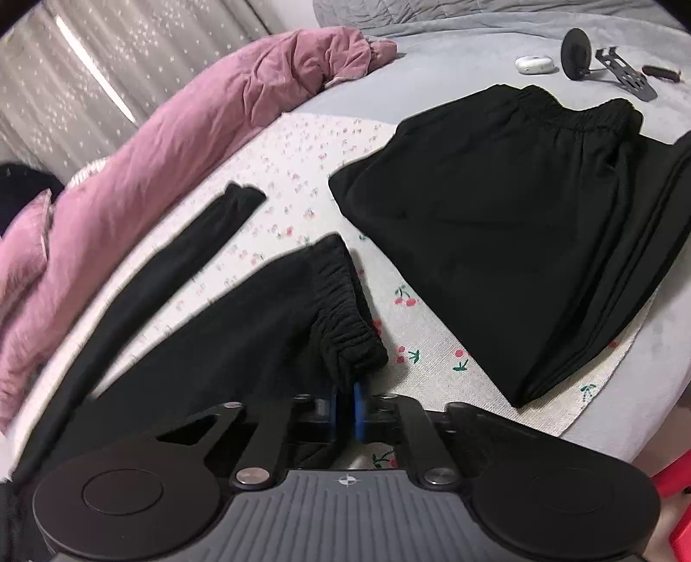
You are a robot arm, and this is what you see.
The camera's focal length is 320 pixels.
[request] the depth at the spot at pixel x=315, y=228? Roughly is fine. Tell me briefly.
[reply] Maybe 27 cm.
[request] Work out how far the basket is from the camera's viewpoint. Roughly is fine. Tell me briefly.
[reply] I can't spot any basket.
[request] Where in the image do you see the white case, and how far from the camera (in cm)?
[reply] x=534, y=63, 29 cm
